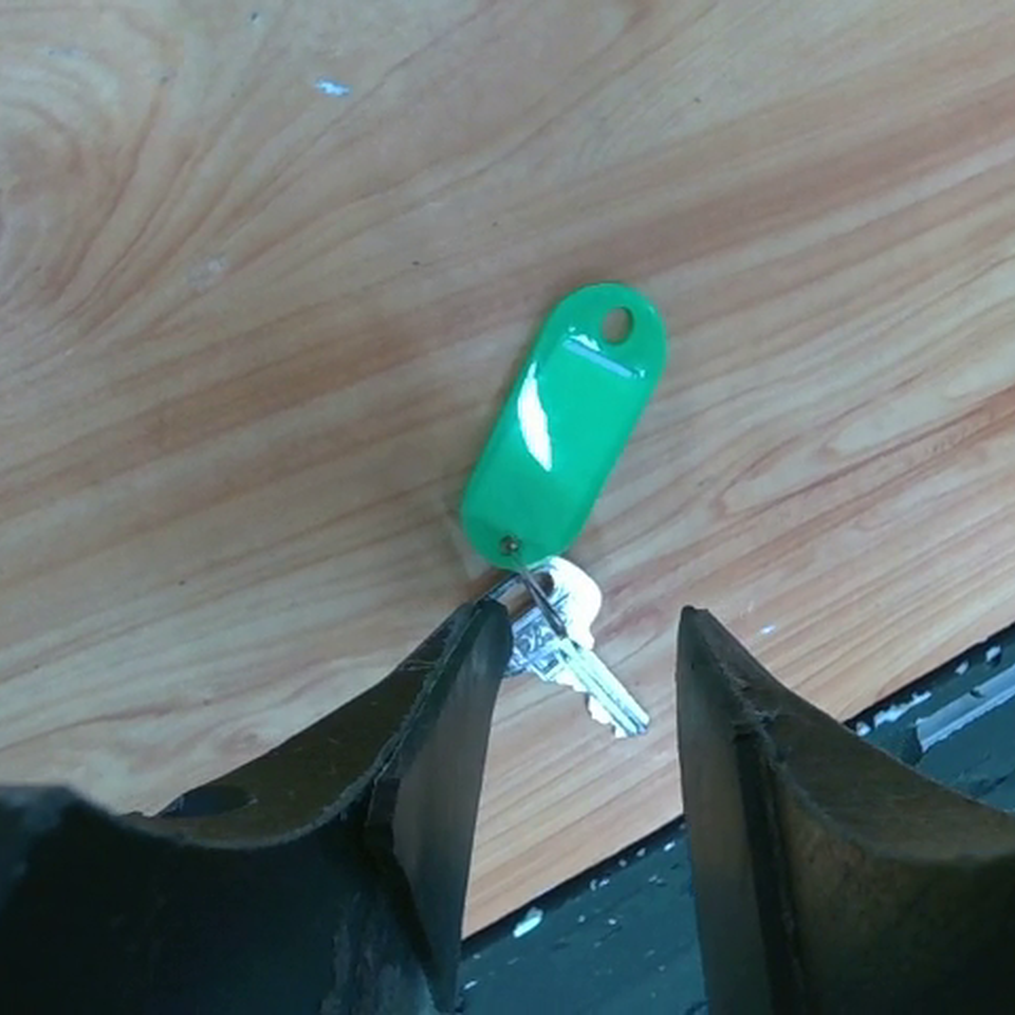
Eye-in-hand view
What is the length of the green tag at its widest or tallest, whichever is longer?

4.9 centimeters.

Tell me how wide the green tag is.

2.1 centimeters.

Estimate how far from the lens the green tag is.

14.1 centimeters.

